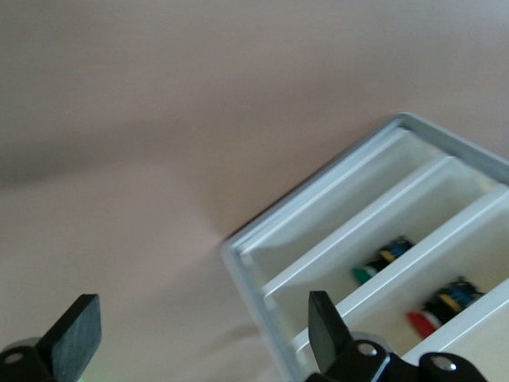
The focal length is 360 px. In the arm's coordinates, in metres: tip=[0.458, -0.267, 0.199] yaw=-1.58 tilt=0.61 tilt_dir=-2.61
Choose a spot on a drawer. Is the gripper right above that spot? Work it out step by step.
Drawer: at (399, 311)
Spot straight below the gripper: (138, 113)
Error right in the picture: about 0.220 m
Error up in the picture: about -0.199 m
Picture right, in the arm's axes = (cos(yaw), sin(yaw)) = (cos(-1.58), sin(-1.58)) = (-0.009, -1.000)
Picture up, in the arm's axes = (-sin(yaw), cos(yaw)) = (1.000, -0.009)
Move = error right * picture right + error up * picture up = 0.220 * (-0.009, -1.000) + (-0.199) * (1.000, -0.009) = (-0.201, -0.218) m
New position = tip + move = (0.458, -0.267) + (-0.201, -0.218) = (0.257, -0.485) m
Distance to move = sqrt((-0.201)^2 + (-0.218)^2) = 0.297 m
Lined up (within 0.02 m)? 0.297 >= 0.02, so no
